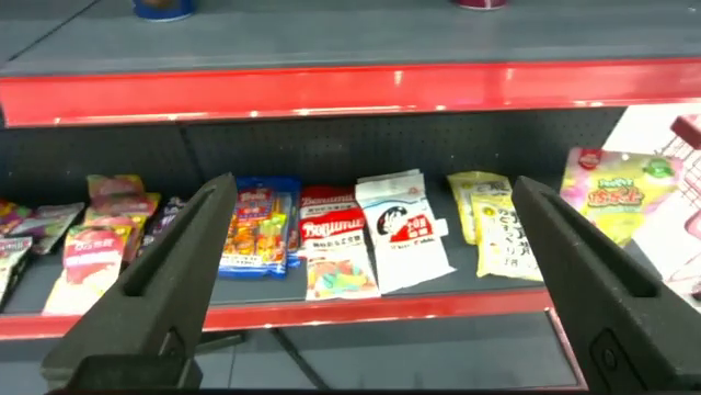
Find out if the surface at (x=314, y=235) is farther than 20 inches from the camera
Yes.
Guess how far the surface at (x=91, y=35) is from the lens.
37.2 centimetres.
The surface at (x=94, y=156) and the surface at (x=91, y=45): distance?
47.1 centimetres.
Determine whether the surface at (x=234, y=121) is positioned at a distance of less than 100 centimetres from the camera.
Yes.
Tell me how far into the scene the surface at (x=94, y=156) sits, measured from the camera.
73.4 centimetres.
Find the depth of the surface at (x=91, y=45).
35.1 centimetres.
